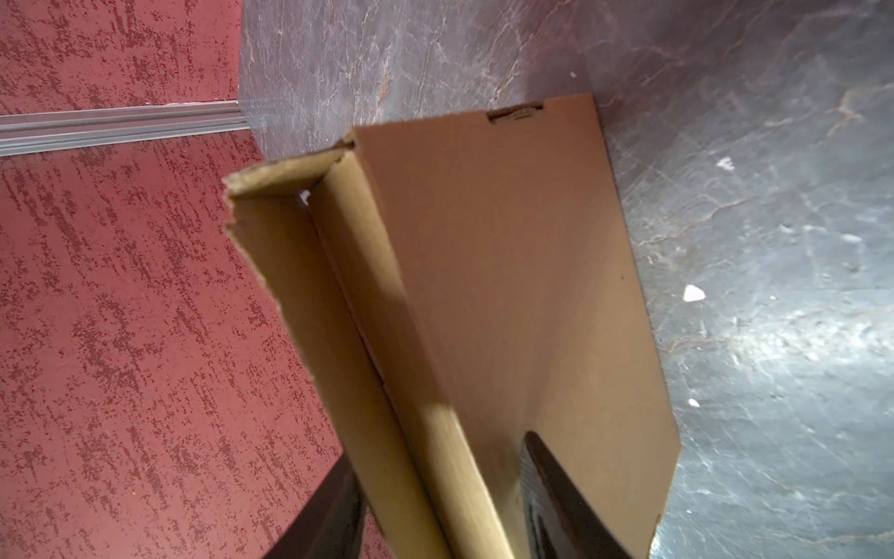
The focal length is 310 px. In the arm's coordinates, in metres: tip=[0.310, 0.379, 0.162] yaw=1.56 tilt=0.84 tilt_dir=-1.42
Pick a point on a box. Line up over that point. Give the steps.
Box: at (485, 346)
Where the gripper would land: (438, 450)
Gap right in the picture: about -0.001 m
Gap up in the picture: about 0.028 m
Picture right, in the arm's axes = (cos(yaw), sin(yaw)) = (cos(1.56), sin(1.56)) = (0.011, 1.000)
Picture up, in the arm's axes = (-sin(yaw), cos(yaw)) = (-1.000, 0.011)
Move = gap right * picture right + gap up * picture up = -0.001 * (0.011, 1.000) + 0.028 * (-1.000, 0.011) = (-0.028, -0.001) m
Target = tip + move = (0.310, 0.379) + (-0.028, -0.001) = (0.282, 0.378) m
Length of the move = sqrt((-0.028)^2 + (-0.001)^2) = 0.028 m
Lined up already (within 0.02 m)? 0.028 >= 0.02, so no
